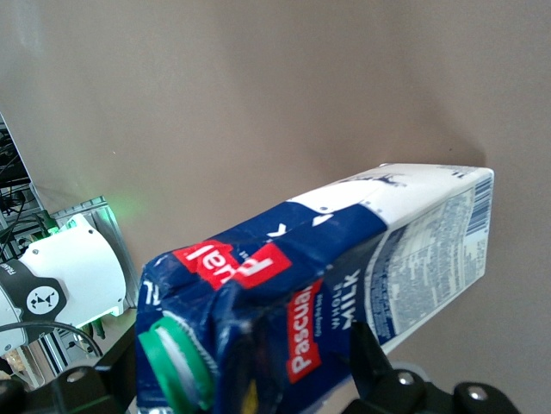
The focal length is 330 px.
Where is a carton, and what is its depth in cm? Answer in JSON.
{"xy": [344, 259], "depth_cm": 12.8}
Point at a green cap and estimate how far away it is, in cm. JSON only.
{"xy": [172, 358], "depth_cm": 10.1}
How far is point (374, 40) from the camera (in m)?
0.22
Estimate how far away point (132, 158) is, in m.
0.43
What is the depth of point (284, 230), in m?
0.14
